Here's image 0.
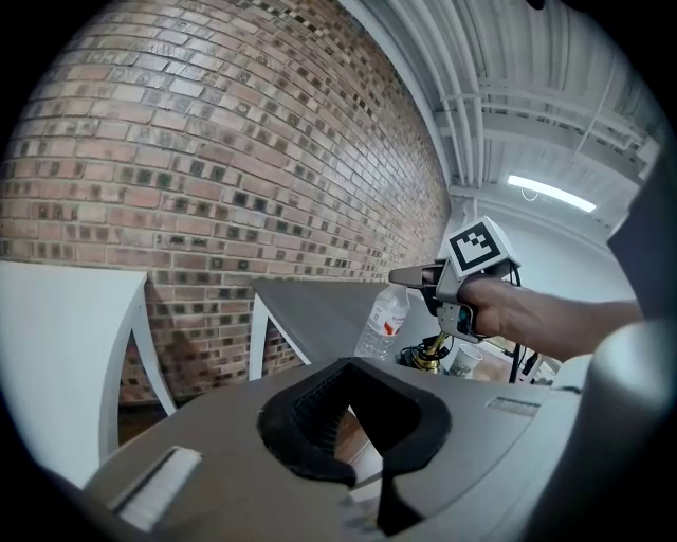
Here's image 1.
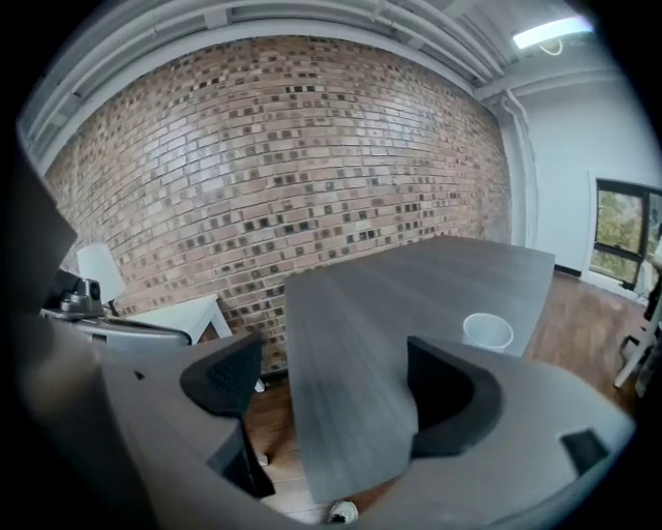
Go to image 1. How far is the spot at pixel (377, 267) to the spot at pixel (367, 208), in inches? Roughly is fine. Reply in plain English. Close to 15 inches.
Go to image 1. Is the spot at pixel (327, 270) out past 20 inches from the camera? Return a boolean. true
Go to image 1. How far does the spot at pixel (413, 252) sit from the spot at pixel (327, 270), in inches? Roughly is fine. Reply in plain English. Straight line: 19 inches.
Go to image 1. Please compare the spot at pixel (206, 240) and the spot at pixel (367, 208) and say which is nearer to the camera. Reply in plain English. The closer one is the spot at pixel (206, 240).
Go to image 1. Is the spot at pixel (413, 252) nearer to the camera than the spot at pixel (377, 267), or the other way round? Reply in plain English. That's the spot at pixel (377, 267).
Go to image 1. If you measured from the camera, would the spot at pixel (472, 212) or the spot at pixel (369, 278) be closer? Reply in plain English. The spot at pixel (369, 278) is the nearer one.
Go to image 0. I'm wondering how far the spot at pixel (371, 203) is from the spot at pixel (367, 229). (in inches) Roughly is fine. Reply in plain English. ~7 inches
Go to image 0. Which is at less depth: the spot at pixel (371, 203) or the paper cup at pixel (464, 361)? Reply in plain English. The paper cup at pixel (464, 361), by the look of it.
